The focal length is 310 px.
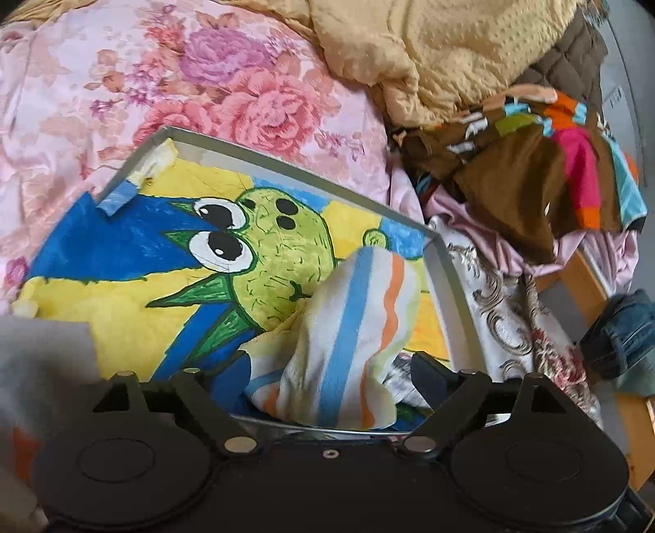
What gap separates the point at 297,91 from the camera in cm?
37.0

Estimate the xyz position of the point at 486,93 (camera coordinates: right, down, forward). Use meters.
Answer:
(0.286, -0.349, 0.434)

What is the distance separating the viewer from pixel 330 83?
0.402 meters

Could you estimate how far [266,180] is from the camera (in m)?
0.303

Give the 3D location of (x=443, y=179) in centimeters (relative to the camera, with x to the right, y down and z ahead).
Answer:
(17.0, -15.6, 42.5)

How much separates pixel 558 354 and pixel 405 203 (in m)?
0.302

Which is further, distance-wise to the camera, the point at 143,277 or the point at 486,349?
the point at 486,349

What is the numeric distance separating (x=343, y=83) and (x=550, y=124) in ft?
1.138

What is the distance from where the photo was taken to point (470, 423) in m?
0.066

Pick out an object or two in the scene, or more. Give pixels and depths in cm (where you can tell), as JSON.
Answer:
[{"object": "soft terry striped cloth", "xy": [351, 328]}, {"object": "shallow grey-rimmed tray", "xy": [448, 263], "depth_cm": 34.5}]

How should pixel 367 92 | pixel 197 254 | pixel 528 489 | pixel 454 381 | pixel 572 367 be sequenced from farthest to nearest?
pixel 367 92, pixel 572 367, pixel 197 254, pixel 454 381, pixel 528 489

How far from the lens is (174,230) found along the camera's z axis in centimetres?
22.2

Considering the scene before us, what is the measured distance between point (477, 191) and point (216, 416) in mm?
417

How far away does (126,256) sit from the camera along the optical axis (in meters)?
0.183

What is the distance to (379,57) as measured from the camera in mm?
356

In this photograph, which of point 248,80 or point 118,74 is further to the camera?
point 248,80

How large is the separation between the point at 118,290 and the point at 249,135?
260mm

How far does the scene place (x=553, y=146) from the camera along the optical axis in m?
0.338
